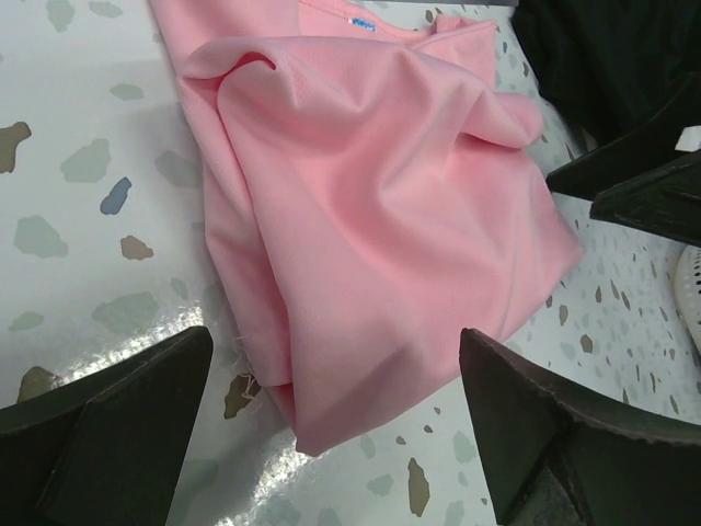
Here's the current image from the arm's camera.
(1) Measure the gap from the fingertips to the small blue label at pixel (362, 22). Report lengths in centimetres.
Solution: about 21.0 centimetres
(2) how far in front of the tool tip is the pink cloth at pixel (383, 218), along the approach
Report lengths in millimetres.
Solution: about 50 millimetres
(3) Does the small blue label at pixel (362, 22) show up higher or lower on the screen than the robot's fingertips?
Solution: higher
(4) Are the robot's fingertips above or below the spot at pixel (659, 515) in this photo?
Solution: above
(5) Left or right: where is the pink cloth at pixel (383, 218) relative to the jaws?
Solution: right
